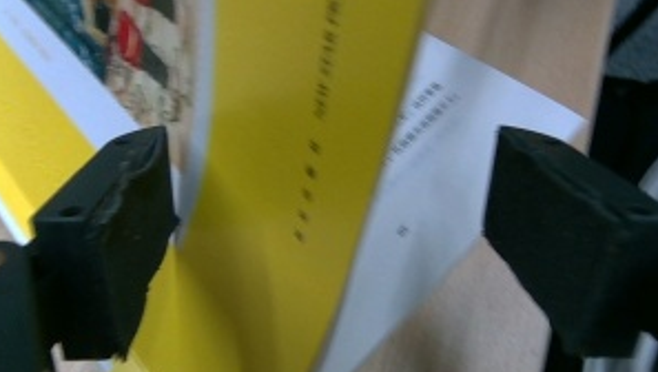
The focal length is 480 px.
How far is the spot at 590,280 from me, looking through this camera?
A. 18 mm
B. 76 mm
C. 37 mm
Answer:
B. 76 mm
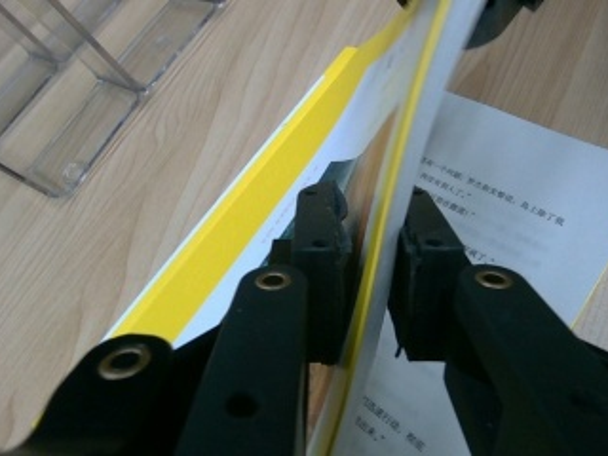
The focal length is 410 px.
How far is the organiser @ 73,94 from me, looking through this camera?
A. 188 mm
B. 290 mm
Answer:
B. 290 mm
